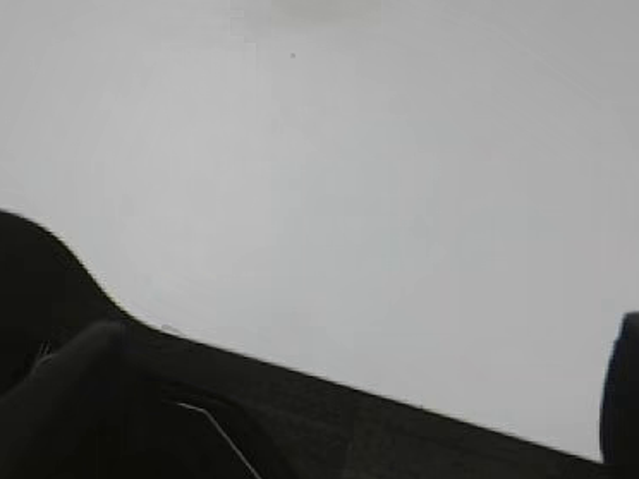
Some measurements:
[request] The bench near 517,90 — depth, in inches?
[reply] 11.9 inches
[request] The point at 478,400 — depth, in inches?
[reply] 11.2 inches
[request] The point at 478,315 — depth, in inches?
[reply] 11.4 inches
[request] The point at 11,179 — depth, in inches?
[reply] 12.1 inches
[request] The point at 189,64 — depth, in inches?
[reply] 12.2 inches
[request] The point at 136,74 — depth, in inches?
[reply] 12.3 inches
